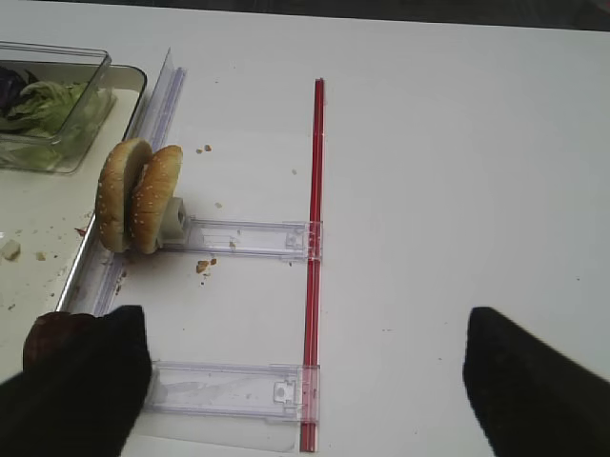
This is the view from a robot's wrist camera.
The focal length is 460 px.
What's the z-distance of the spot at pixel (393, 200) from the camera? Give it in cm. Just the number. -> 44.4
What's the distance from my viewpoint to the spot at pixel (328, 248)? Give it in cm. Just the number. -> 40.8
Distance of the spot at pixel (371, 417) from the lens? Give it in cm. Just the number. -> 32.4
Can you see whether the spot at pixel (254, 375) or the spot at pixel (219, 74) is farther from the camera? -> spot at pixel (219, 74)
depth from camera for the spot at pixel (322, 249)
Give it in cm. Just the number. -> 40.6
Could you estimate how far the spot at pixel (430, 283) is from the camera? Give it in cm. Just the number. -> 39.1
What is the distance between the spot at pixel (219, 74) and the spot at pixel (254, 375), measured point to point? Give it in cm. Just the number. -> 35.8
